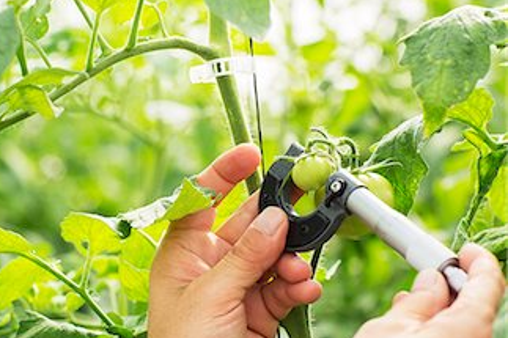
What's the depth of the small green tomato @ (312, 172) in this frame? -> 1.22 m
Would the measuring tool @ (364, 209) be more than 2 m from the camera in this shot? -> No
the depth at the green stem @ (110, 63)? -> 1.20 m
Is the metal caliper shaft @ (401, 233) out past 1.9 m from the camera? -> No
What is the distance between the camera and pixel (299, 315)? -> 1.30 m
how far away is pixel (21, 268) from the camera in this shot -> 1.35 m
Estimate how far from the lens pixel (335, 143) is. -> 1.24 m
